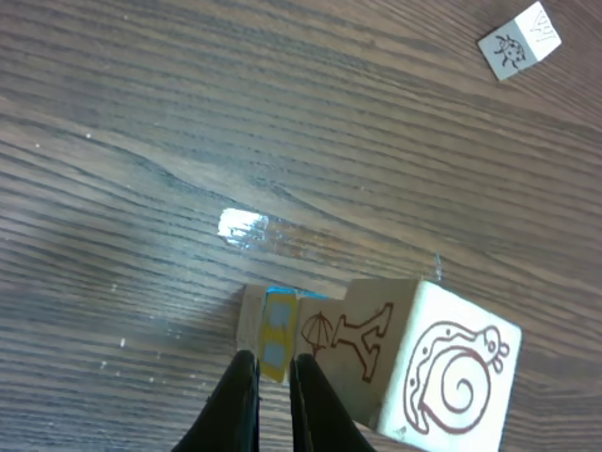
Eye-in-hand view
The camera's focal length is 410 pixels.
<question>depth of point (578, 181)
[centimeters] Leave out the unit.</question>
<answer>30.0</answer>
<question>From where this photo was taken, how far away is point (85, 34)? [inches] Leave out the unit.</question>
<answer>6.8</answer>
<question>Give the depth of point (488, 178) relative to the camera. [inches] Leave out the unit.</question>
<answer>10.3</answer>
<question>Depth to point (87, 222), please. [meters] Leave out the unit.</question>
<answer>0.164</answer>
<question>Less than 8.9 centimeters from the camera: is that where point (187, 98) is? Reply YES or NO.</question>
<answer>NO</answer>
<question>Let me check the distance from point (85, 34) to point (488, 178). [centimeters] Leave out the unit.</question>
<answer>23.8</answer>
